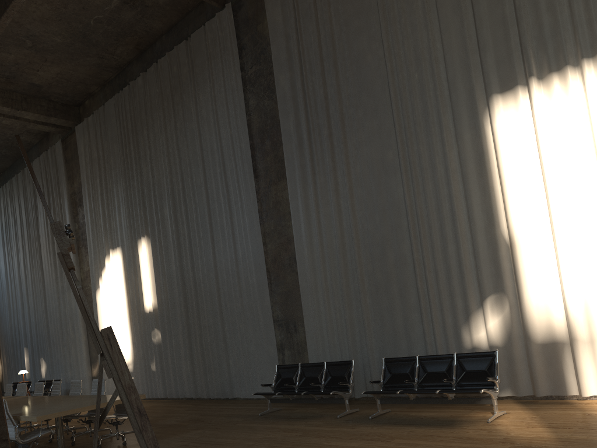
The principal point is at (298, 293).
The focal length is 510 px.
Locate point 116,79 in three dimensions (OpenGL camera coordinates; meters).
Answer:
(-5.25, 6.19, -14.81)

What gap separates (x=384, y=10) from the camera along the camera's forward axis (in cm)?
862

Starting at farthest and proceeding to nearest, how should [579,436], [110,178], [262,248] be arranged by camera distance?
[110,178] > [262,248] > [579,436]

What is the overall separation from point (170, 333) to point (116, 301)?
274 cm

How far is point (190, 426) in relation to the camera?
352 inches

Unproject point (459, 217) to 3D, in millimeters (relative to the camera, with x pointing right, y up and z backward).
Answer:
(2460, 1164, -7847)

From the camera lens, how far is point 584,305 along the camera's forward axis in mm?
6783

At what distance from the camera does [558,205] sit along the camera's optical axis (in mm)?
6936

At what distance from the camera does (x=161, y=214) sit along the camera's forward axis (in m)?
13.2

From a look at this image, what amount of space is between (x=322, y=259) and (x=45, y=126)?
38.6 ft

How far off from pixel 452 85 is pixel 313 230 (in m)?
3.52

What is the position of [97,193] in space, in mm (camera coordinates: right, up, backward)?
(-6099, 3007, -15513)

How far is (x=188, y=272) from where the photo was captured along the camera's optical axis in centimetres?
1259

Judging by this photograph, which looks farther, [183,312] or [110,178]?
[110,178]

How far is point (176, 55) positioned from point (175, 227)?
13.7 ft

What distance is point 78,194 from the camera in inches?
656

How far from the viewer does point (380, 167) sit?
8793 millimetres

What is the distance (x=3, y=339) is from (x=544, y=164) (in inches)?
851

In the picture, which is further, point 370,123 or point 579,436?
point 370,123

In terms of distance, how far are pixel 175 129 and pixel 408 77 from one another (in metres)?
6.51

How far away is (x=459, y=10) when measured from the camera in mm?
7747

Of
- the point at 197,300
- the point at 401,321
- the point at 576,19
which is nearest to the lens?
the point at 576,19

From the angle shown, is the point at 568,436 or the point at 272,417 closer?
the point at 568,436
